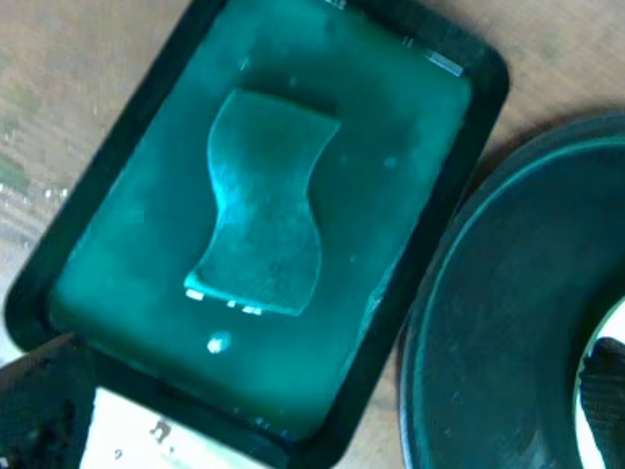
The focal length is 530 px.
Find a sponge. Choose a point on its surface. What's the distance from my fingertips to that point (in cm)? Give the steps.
Where the fingertips would meet: at (332, 364), depth: about 9.5 cm
Sponge: at (258, 269), depth: about 29.7 cm
Forward = object depth - fingertip depth = 29.7 - 9.5 = 20.2 cm
Right of the fingertips: about -4.4 cm
Down from the fingertips: about 1.7 cm
Total distance = sqrt(forward^2 + right^2 + down^2) = sqrt(20.2^2 + (-4.4)^2 + 1.7^2) = 20.7 cm
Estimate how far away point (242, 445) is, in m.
0.297
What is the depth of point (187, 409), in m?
0.295
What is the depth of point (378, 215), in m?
0.330
